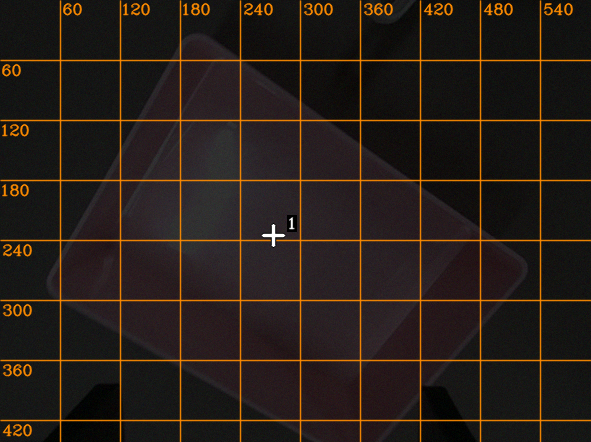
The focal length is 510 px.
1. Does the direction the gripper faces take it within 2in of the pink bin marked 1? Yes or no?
yes
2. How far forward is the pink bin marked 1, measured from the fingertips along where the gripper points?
In the gripper's forward direction, the gap from the tips to the pink bin marked 1 measures 13.3in.
